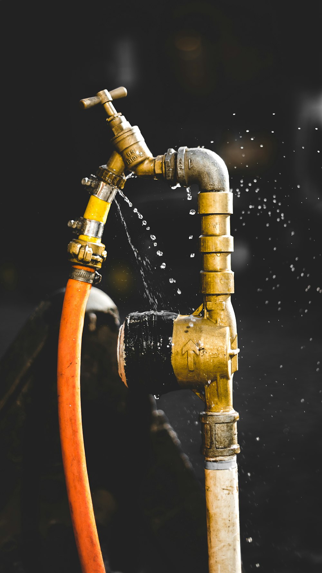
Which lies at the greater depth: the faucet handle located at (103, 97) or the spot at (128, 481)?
spot at (128, 481)
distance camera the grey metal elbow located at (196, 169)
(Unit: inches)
24.2
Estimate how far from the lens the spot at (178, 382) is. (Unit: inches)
24.7
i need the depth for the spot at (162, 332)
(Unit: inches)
24.6
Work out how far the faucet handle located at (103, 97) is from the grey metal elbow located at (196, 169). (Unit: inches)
4.4
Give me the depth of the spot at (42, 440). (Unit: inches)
27.4
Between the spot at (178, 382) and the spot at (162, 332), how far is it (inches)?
2.0
